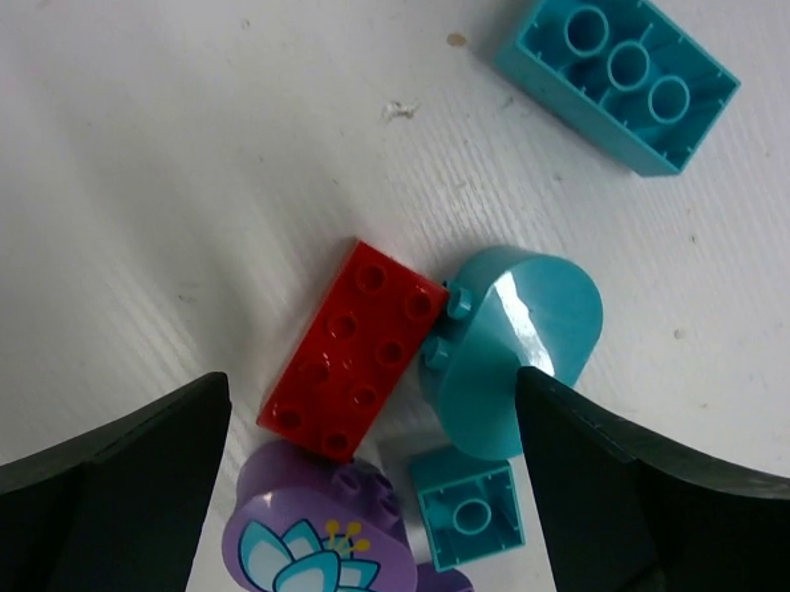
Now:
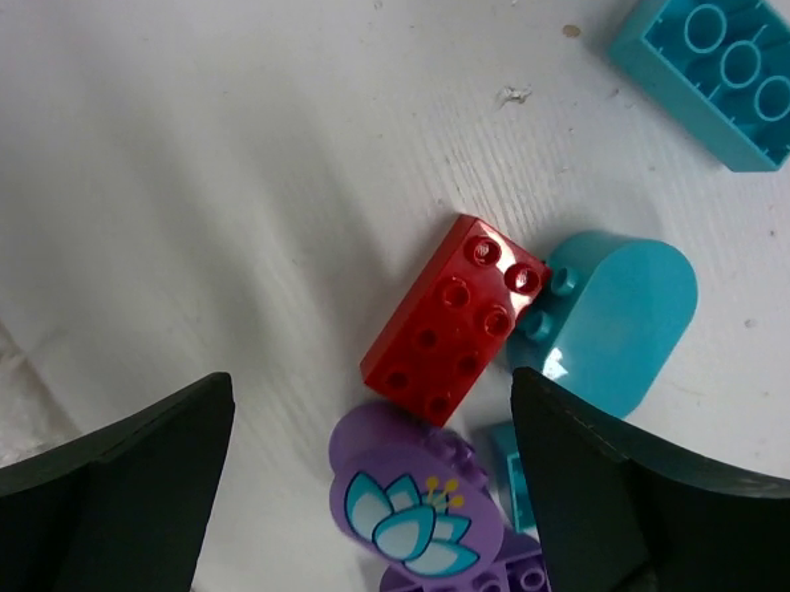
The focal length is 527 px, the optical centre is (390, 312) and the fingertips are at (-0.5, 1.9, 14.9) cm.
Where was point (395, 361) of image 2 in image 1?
[285, 399]
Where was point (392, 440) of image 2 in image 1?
[286, 483]
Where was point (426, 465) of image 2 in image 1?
[324, 508]
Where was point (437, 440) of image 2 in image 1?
[337, 480]
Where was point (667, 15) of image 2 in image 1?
[544, 18]
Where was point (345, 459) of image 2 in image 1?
[239, 507]
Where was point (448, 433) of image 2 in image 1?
[361, 469]
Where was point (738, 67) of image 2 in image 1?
[626, 69]
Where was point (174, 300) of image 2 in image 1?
[58, 343]
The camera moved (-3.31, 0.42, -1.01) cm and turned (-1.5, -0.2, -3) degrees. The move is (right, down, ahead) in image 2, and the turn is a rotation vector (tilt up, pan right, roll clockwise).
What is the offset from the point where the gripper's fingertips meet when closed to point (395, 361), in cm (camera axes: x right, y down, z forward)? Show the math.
Match in image 1: (285, 399)
Lens distortion: small
Without the rotation = (285, 399) rotated by (1.5, 0.2, 3) degrees = (283, 379)
Disparity in x = 283 - 395 = -112 px
Pixels from centre = 283 - 390 = -107 px
Depth = (focal length * move right - pixels from centre * move ahead) / disparity = (527 * (-3.31) - (-107) * (-1.01)) / (-112) = (-1744.37 - 108.07) / (-112) = -1852.44 / (-112) = 16.5 cm
Right of the camera = (x - centre x) * depth / focal length = (395 - 390) * 16.5 / 527 = 0.2 cm
Down from the camera = (y - centre y) * depth / focal length = (361 - 312) * 16.5 / 527 = 1.5 cm
Offset = (right, down, depth) - fingertips = (0.2, 1.5, 16.5) - (-0.5, 1.9, 14.9) = (0.7, -0.4, 1.6) cm
Between the fingers? maybe
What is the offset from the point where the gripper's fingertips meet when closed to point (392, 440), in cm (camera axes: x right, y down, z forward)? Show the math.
Match in image 1: (286, 483)
Lens distortion: small
Without the rotation = (286, 483) rotated by (1.5, 0.2, 3) degrees = (280, 462)
Disparity in x = 280 - 392 = -112 px
Pixels from centre = 280 - 390 = -110 px
Depth = (focal length * move right - pixels from centre * move ahead) / disparity = (527 * (-3.31) - (-110) * (-1.01)) / (-112) = (-1744.37 - 111.1) / (-112) = -1855.47 / (-112) = 16.6 cm
Right of the camera = (x - centre x) * depth / focal length = (392 - 390) * 16.6 / 527 = 0.1 cm
Down from the camera = (y - centre y) * depth / focal length = (440 - 312) * 16.6 / 527 = 4.0 cm
Offset = (right, down, depth) - fingertips = (0.1, 4.0, 16.6) - (-0.5, 1.9, 14.9) = (0.6, 2.1, 1.7) cm
Between the fingers? no
